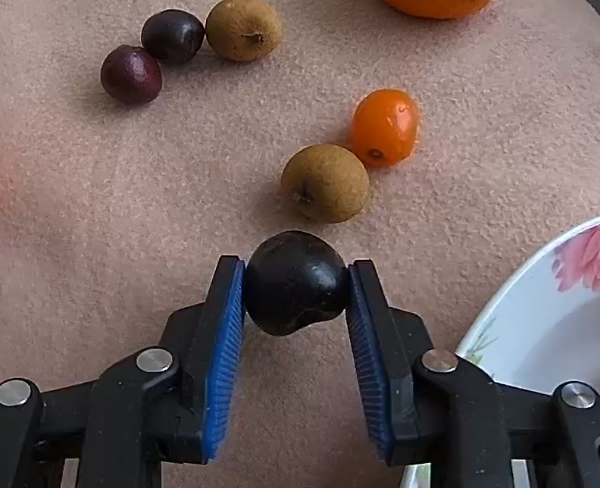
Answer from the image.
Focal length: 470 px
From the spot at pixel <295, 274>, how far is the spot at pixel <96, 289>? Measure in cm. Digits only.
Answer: 7.0
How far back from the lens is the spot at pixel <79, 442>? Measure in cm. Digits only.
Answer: 7.1
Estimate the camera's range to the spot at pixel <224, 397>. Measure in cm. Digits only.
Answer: 8.8
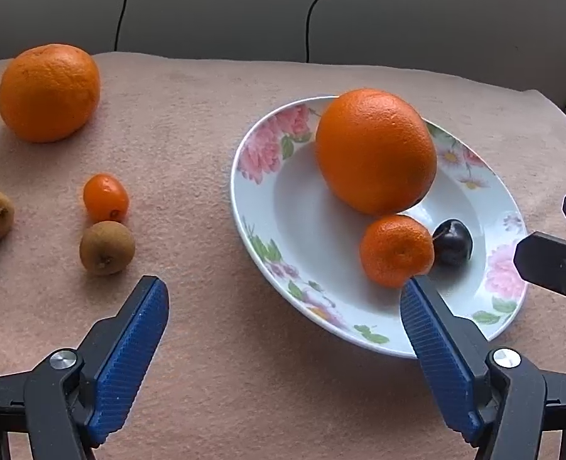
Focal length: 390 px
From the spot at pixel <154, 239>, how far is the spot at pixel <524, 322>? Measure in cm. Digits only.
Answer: 21.8
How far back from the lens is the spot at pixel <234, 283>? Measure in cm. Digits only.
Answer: 18.7
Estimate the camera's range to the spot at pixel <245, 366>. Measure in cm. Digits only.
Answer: 16.1
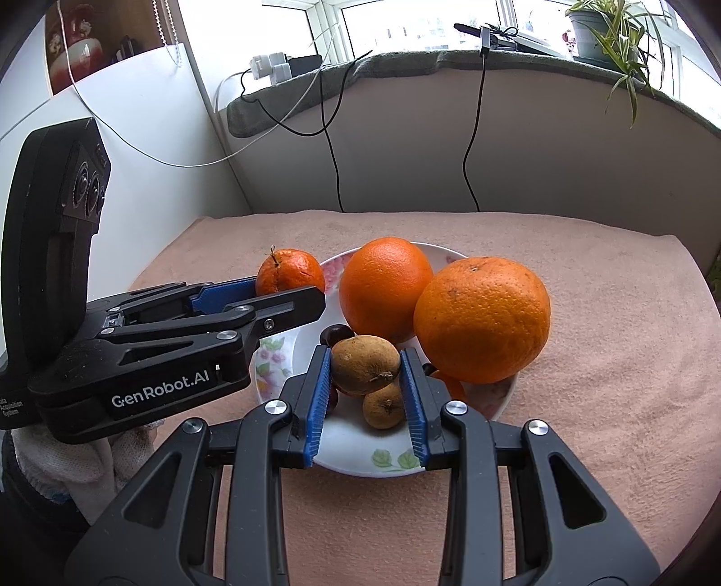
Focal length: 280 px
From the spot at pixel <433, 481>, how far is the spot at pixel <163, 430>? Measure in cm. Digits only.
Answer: 21.9
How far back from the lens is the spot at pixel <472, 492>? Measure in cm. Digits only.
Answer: 4.5
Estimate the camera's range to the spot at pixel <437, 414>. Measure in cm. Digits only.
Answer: 7.5
